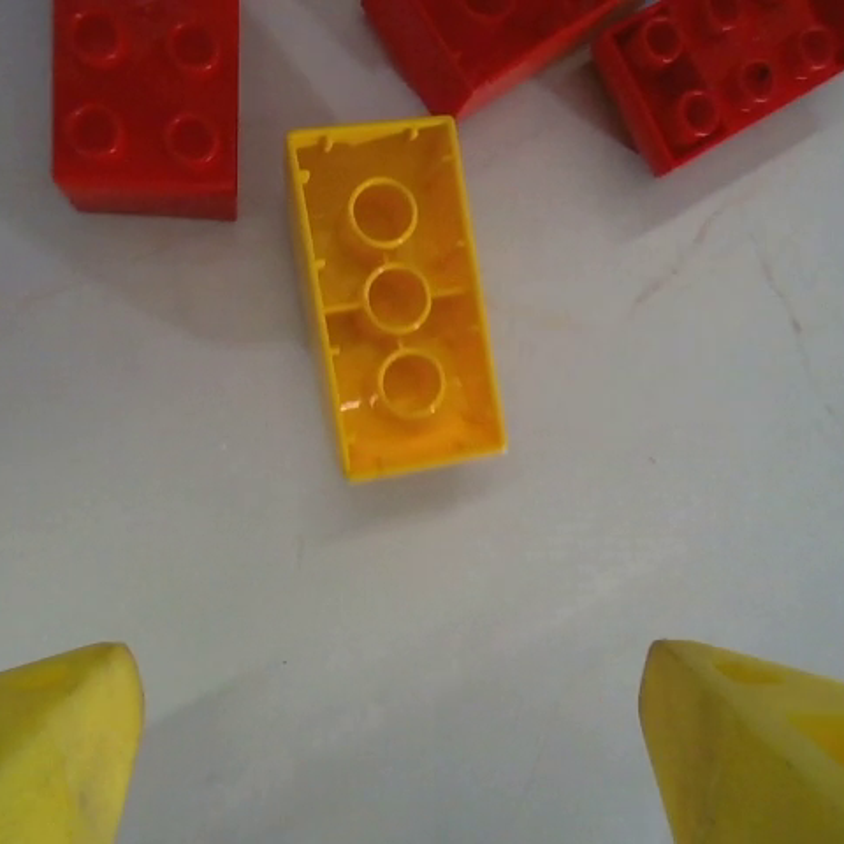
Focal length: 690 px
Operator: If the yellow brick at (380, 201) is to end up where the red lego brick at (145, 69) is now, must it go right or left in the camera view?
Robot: left
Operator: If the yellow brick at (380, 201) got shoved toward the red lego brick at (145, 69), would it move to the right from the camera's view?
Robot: no
